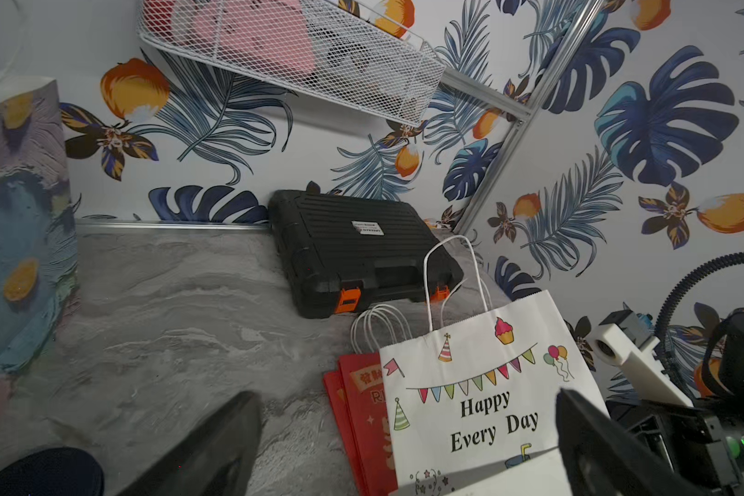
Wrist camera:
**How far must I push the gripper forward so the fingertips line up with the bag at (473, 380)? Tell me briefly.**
Something like 5.8 inches.

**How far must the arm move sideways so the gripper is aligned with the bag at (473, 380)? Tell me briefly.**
Looks like 2.5 inches to the right.

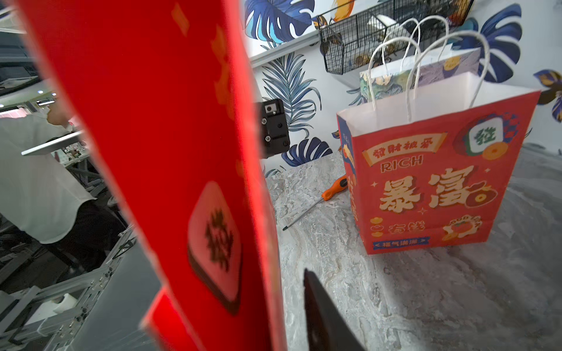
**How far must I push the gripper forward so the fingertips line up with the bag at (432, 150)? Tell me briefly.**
Something like 8.1 inches.

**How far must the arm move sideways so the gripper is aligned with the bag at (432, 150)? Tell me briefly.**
Looks like 9.0 inches to the right.

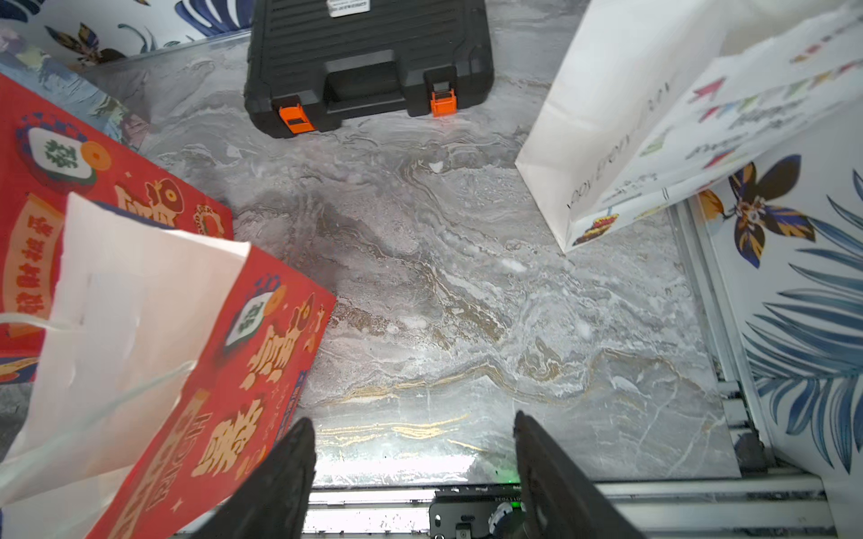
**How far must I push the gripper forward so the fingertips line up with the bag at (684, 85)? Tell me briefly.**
Something like 5.3 inches.

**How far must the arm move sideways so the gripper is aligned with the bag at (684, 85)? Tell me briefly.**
Looks like 5.9 inches to the right.

